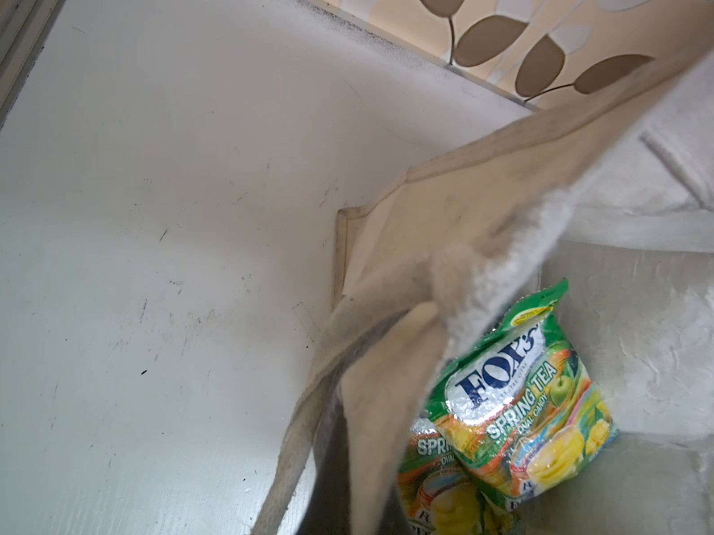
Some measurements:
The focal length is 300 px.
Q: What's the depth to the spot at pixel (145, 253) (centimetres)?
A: 28.0
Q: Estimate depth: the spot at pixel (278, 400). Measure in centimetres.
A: 29.1
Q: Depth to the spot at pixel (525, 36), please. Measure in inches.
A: 17.4
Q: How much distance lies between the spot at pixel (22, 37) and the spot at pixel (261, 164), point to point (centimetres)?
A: 25.1
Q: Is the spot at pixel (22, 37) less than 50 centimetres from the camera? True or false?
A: True
